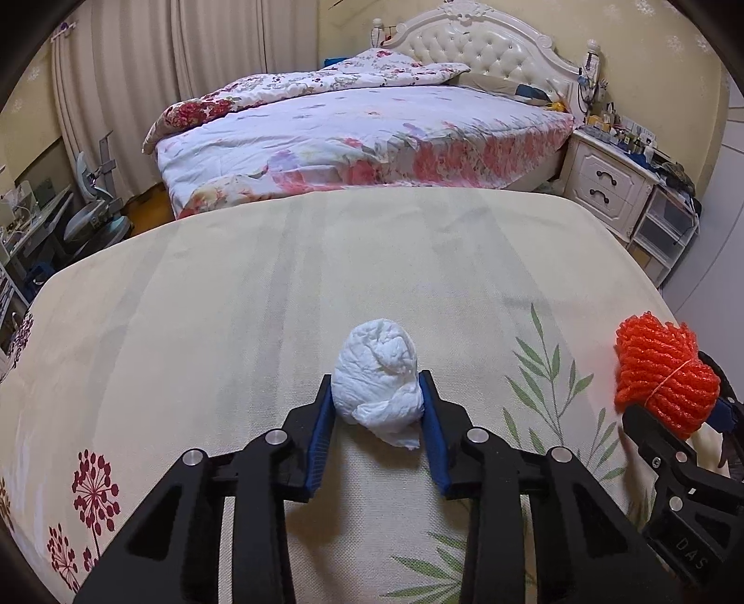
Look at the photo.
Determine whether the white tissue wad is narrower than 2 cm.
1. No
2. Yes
1.

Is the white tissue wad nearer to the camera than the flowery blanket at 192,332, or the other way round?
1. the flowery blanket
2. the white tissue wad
2.

